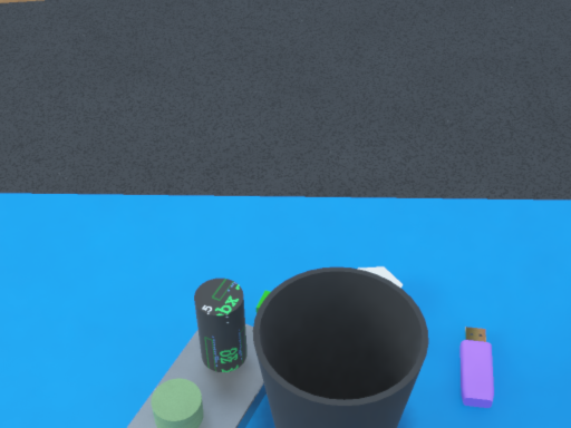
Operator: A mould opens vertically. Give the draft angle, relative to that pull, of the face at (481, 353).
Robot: 90 degrees
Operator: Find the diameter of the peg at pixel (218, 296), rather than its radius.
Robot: 2.7 centimeters
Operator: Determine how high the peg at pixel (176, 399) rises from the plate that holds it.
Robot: 1.5 centimeters
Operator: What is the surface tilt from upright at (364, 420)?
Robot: 7 degrees
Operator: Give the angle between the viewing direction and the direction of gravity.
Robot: 47 degrees
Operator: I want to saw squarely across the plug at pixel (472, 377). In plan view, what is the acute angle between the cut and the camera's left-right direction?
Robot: 9 degrees
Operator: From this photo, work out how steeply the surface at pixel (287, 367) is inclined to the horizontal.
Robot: 83 degrees
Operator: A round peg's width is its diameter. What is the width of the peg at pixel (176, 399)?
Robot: 2.7 centimeters
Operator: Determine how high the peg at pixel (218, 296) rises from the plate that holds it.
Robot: 5.0 centimeters
